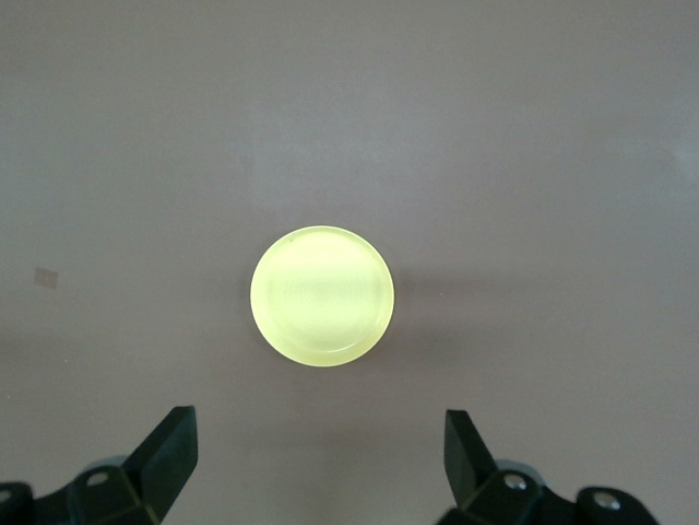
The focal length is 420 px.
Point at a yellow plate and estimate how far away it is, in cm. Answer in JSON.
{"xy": [321, 289], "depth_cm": 56.0}
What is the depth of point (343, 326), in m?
0.564
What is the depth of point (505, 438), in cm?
59.0
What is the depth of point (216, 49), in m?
0.526
